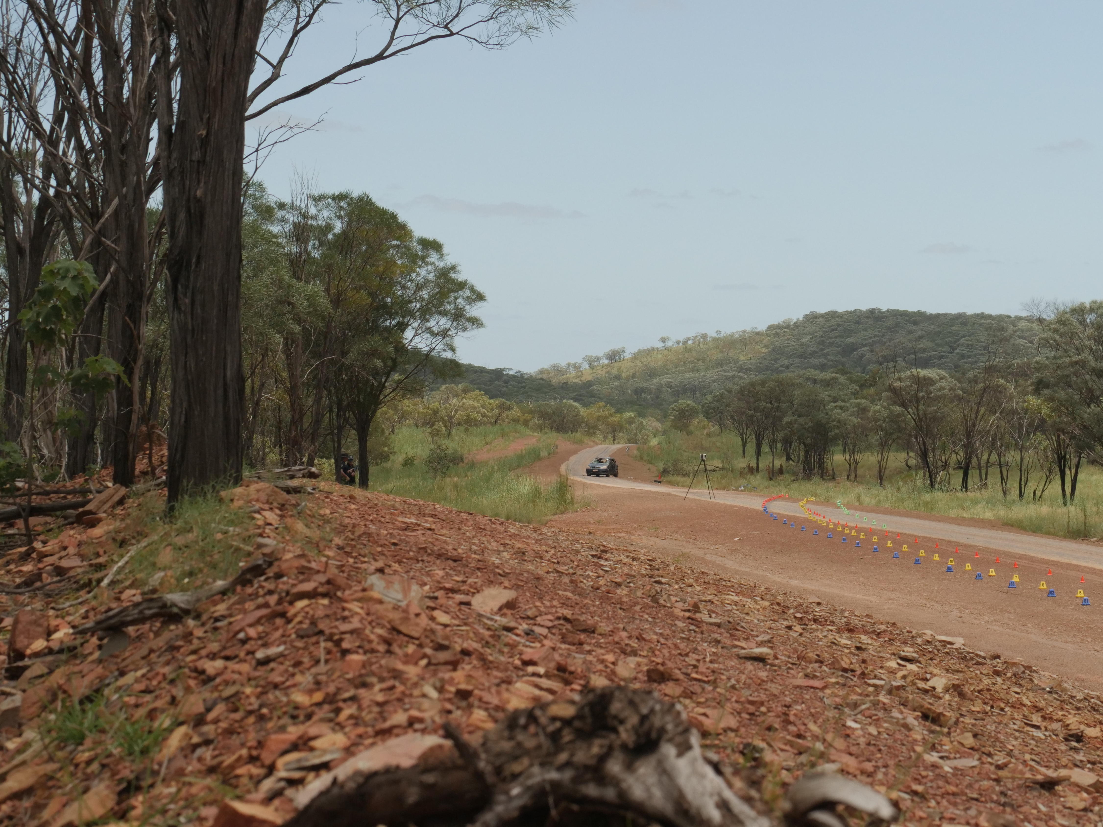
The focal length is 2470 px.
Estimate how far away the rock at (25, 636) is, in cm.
670.0
